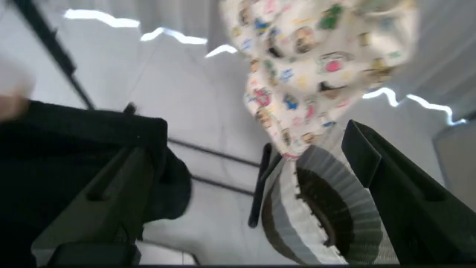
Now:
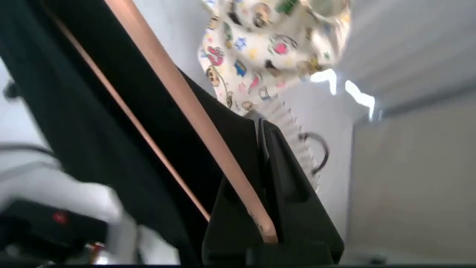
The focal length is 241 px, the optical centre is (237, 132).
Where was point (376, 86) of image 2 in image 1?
[447, 91]
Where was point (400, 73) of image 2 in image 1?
[474, 69]
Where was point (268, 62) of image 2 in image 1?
[322, 84]
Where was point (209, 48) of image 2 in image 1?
[254, 90]
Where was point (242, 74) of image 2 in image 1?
[294, 108]
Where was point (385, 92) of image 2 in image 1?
[461, 95]
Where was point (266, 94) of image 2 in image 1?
[327, 120]
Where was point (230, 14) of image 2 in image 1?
[269, 50]
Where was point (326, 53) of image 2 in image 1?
[392, 53]
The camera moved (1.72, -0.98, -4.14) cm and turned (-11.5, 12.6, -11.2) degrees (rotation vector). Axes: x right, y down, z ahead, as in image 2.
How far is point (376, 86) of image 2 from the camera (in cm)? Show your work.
Match in image 1: (447, 91)
Lens distortion: small
Without the rotation = (447, 91) rotated by (11.5, -12.6, 11.2) degrees = (381, 82)
Shift in x = 381 - 376 = 5 px, too small to triangulate
Estimated depth ≈ 166.6 cm
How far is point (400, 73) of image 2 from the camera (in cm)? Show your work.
Match in image 1: (474, 69)
Lens distortion: too large to triangulate
Estimated depth ≈ 149.3 cm
